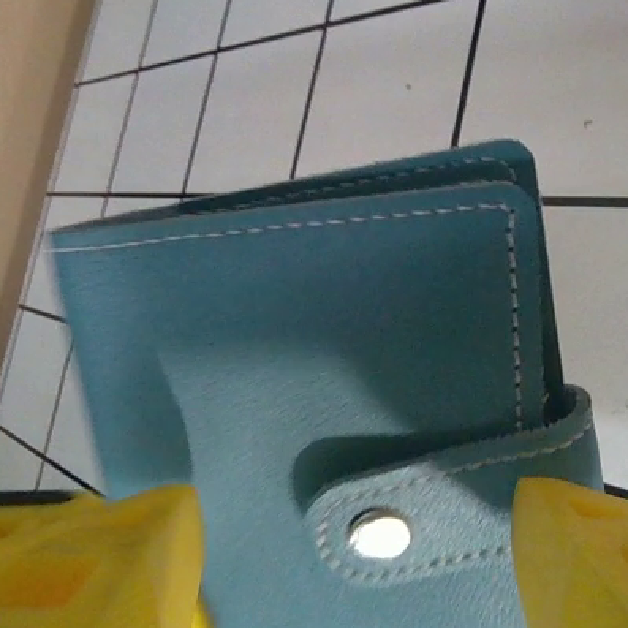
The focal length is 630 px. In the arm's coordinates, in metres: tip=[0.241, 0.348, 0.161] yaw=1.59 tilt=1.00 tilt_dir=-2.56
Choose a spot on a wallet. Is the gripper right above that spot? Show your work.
Wallet: at (325, 350)
Going straight down, the gripper lands at: (353, 515)
Offset right in the picture ≈ 0.002 m
Offset up in the picture ≈ 0.024 m
Picture right, in the arm's axes = (cos(yaw), sin(yaw)) = (cos(1.59), sin(1.59)) = (-0.019, 1.000)
Picture up, in the arm's axes = (-sin(yaw), cos(yaw)) = (-1.000, -0.019)
Move = offset right × picture right + offset up × picture up = 0.002 × (-0.019, 1.000) + 0.024 × (-1.000, -0.019) = (-0.024, 0.002) m
Goal = tip + move = (0.241, 0.348) + (-0.024, 0.002) = (0.217, 0.350) m
Length of the move = √((-0.024)² + 0.002²) = 0.024 m
Lined up (within 0.02 m)? 0.024 ≥ 0.02, so no
